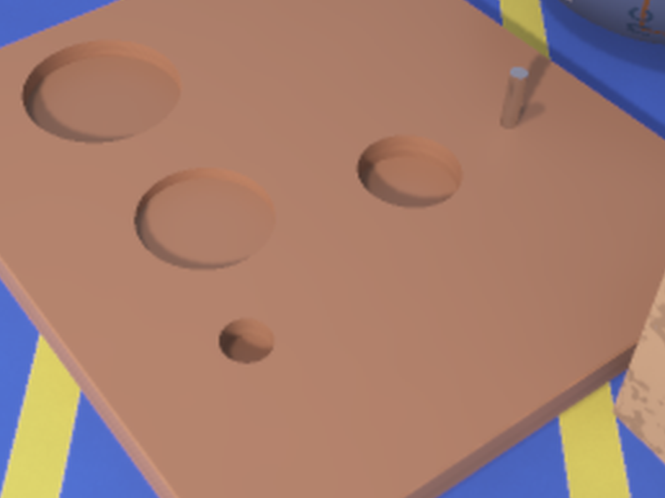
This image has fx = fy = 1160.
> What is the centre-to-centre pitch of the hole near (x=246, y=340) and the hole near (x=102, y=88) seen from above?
4 inches.
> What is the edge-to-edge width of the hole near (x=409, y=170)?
1 inch.
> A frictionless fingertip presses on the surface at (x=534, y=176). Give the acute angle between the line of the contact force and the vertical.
0°.
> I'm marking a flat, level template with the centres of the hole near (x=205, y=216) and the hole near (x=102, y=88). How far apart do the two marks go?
2 inches.
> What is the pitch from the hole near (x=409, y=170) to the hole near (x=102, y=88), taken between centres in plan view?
3 inches.
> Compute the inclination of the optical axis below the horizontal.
48°.
